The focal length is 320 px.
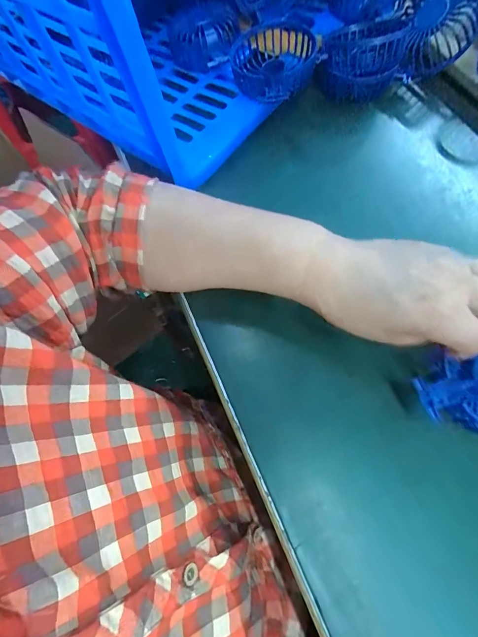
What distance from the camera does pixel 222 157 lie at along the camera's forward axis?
356 millimetres

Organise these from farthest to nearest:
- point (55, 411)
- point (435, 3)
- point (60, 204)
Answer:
point (435, 3) > point (60, 204) > point (55, 411)

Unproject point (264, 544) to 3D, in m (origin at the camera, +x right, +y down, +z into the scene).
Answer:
(0.025, 0.219, 0.310)

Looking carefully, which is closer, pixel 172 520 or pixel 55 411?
pixel 55 411

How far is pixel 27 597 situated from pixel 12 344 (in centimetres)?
11.8

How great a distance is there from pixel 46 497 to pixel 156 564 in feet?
0.318

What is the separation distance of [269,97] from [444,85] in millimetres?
202

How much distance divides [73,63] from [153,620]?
0.447 meters

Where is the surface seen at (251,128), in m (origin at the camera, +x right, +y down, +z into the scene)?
(0.014, -0.219, 0.369)

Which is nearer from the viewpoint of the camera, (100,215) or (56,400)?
(56,400)

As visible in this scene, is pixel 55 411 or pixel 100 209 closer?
pixel 55 411

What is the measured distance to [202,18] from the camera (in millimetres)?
374

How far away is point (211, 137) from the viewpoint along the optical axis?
35.3cm

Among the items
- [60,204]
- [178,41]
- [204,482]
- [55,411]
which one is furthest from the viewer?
[178,41]

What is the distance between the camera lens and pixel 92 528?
185mm

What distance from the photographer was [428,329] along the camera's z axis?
0.200 meters

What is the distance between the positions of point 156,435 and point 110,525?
7.2 centimetres

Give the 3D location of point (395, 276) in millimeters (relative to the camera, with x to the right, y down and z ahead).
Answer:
(101, -27, 206)

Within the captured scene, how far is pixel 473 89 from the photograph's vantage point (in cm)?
35.4

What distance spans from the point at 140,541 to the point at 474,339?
0.251m

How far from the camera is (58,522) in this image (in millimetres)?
169

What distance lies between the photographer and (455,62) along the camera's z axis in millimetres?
359

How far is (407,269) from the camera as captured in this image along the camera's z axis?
8.14 inches
